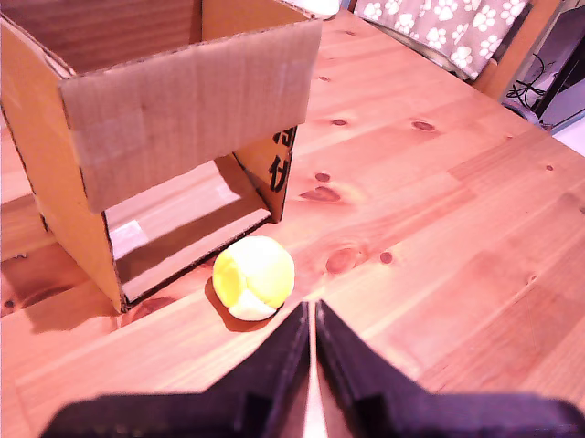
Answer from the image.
- Which sits in front relative to the camera, the single cardboard dice tower at (182, 110) or the spot at (467, 76)?
= single cardboard dice tower at (182, 110)
- Guess how far the spot at (50, 131) is from the lens. (Unit: centimeters) Digits only.
= 19.4
- What's the depth to the spot at (169, 230)? (Unit: centimeters) Digits only.
= 31.0
- Please compare the spot at (132, 73) and the spot at (352, 15) and say which is nearer to the camera.
= spot at (132, 73)
- How much distance separates the camera from the spot at (23, 34)? (Unit: centimeters) Digits only.
= 17.1
